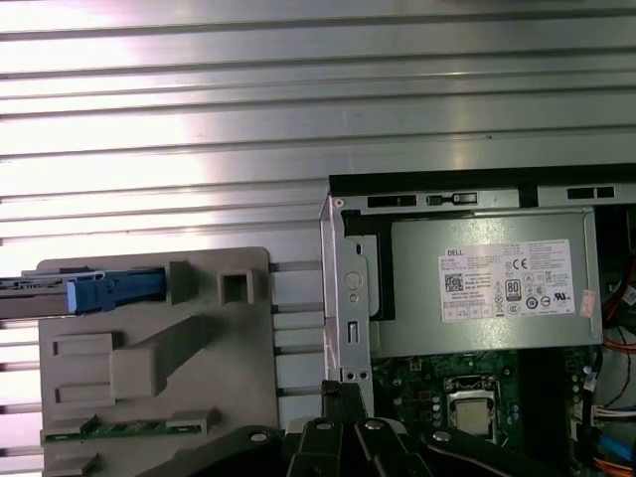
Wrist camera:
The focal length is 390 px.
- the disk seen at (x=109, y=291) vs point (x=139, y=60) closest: the disk seen at (x=109, y=291)
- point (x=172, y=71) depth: 38 cm
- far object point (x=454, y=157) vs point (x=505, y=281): point (x=454, y=157)
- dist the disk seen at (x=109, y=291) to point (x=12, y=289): 5 cm
